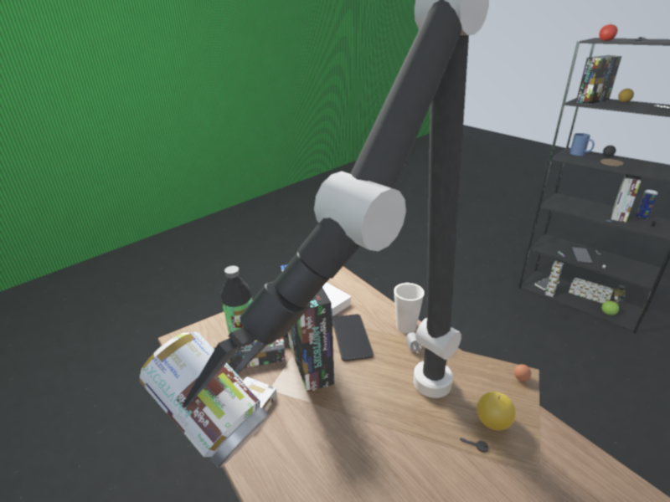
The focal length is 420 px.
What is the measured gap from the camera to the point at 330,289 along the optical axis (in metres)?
1.17

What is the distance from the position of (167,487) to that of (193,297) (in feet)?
3.87

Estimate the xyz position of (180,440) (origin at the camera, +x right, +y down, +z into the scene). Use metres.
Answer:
(-0.615, 0.755, 1.672)

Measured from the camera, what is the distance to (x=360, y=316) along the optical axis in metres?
1.10

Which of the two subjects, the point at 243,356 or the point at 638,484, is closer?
the point at 638,484

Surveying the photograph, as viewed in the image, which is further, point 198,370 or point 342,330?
point 342,330

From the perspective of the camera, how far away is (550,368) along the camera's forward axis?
6.413ft

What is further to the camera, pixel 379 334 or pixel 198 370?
pixel 379 334

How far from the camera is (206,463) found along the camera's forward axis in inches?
62.41

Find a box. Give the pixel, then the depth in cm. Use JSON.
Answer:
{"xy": [314, 343], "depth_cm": 83.5}

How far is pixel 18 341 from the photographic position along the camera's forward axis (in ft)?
7.23

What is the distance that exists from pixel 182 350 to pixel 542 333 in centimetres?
212.9

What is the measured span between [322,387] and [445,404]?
257mm

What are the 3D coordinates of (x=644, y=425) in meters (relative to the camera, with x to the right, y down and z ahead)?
(1.239, 0.699, 1.681)

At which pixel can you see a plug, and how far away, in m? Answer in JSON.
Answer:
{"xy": [413, 343], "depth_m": 0.976}

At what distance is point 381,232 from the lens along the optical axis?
0.39 metres

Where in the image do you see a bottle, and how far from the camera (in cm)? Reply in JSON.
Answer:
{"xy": [234, 298], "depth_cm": 95.3}

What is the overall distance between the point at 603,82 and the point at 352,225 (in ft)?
6.92

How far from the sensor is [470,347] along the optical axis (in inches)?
82.14

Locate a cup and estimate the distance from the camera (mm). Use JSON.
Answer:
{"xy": [408, 307], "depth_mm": 997}

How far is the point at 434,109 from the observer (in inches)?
22.58
